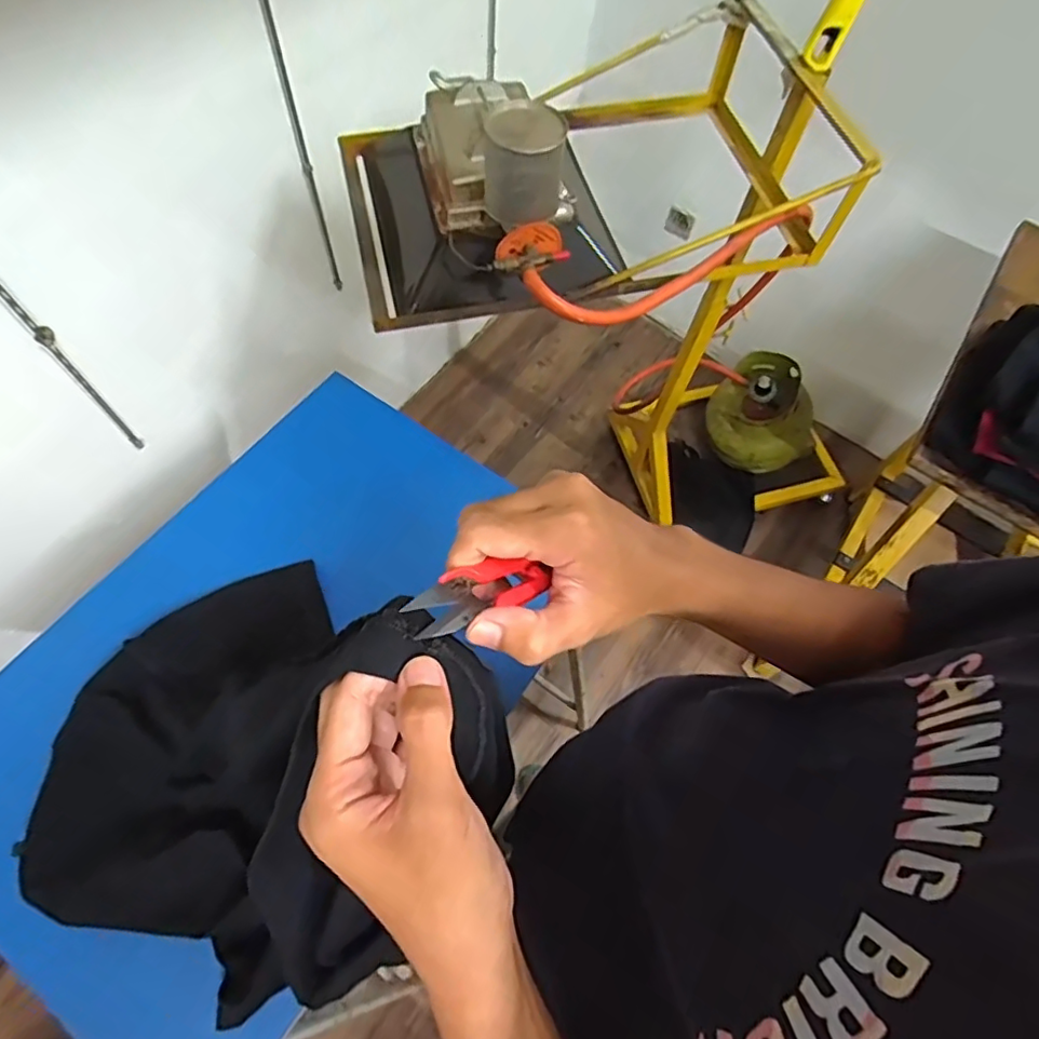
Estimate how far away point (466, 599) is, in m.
0.27
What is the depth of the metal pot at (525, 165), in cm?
62.9
